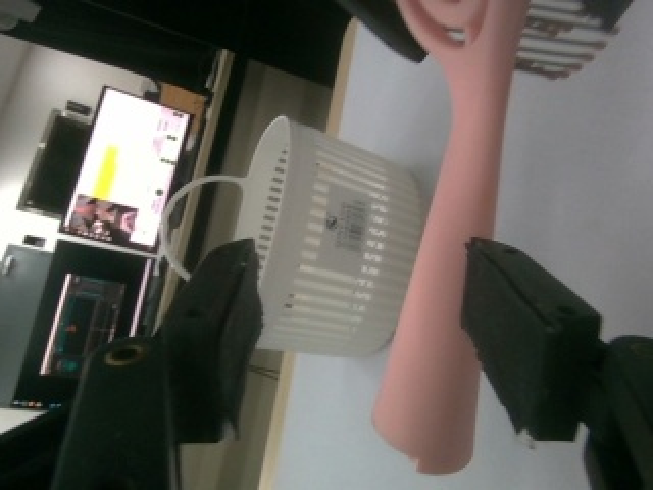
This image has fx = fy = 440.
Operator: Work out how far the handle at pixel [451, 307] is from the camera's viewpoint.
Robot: Roughly 10.2 centimeters.
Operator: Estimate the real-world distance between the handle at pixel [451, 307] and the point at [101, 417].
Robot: They're about 7.4 centimeters apart.
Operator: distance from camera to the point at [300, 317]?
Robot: Approximately 26.0 centimeters.
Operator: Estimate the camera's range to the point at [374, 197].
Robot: 27.3 centimeters or so.
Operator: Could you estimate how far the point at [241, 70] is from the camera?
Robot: The camera is 139.8 centimeters from the point at [241, 70].
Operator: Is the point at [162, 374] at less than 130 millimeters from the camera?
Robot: yes
